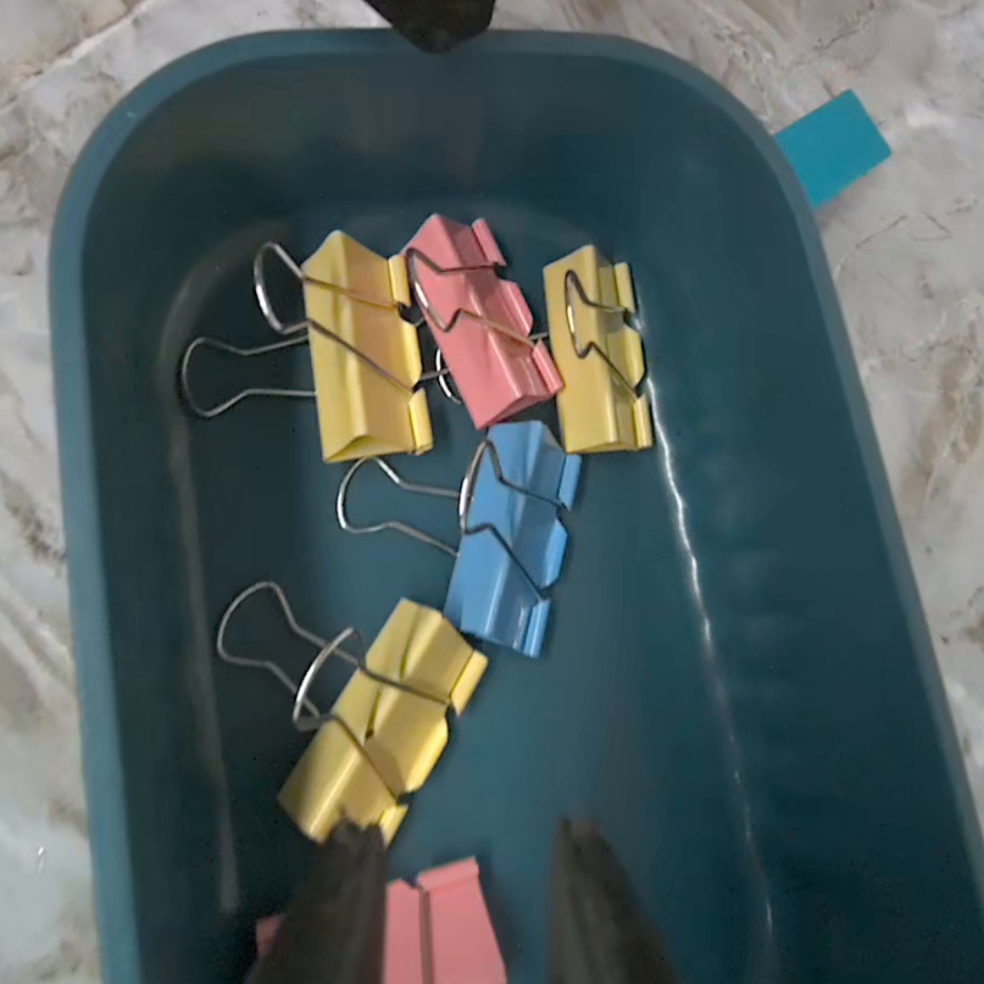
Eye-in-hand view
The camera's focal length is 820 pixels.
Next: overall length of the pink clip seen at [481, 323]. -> About 0.052 m
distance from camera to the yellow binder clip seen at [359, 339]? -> About 0.200 m
